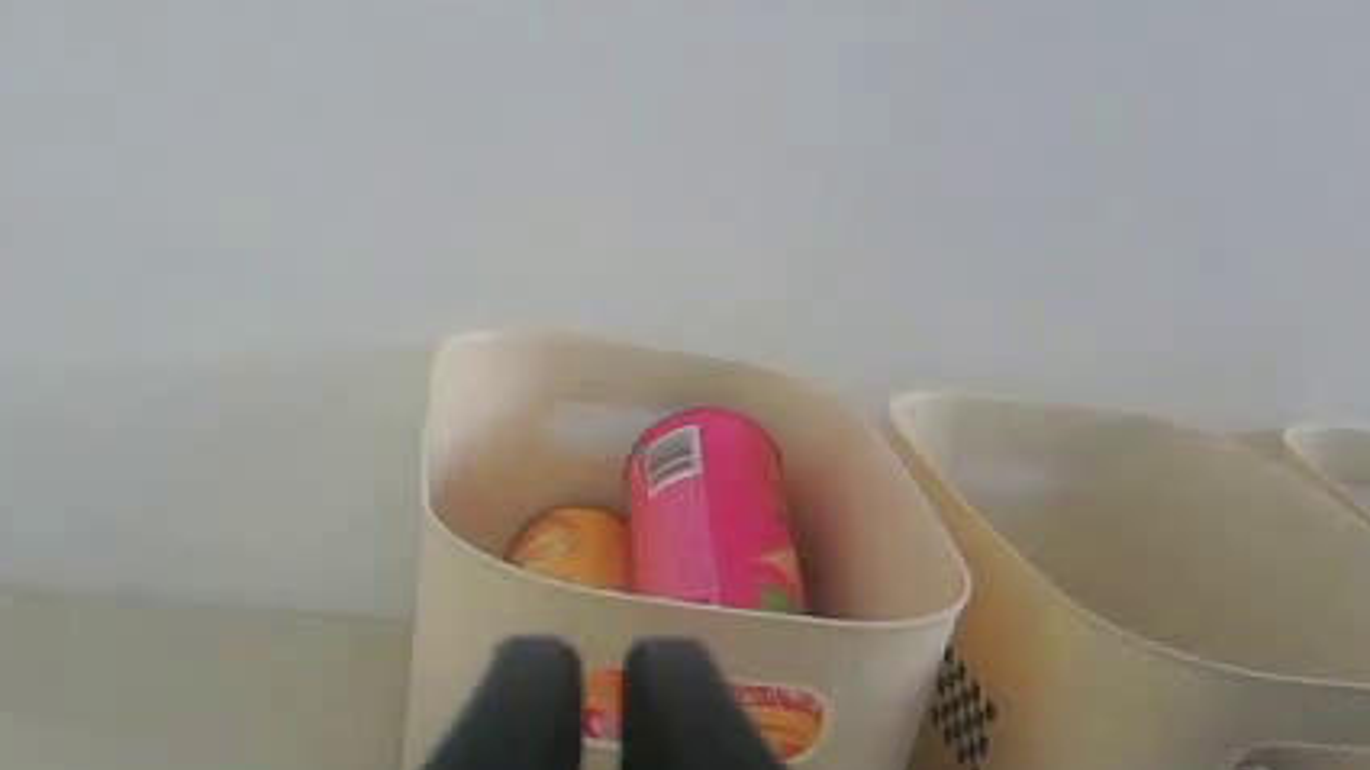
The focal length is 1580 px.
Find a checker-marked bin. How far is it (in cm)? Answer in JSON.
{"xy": [536, 420], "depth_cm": 68.6}
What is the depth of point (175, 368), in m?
0.66
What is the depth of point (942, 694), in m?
0.58
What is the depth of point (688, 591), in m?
0.58
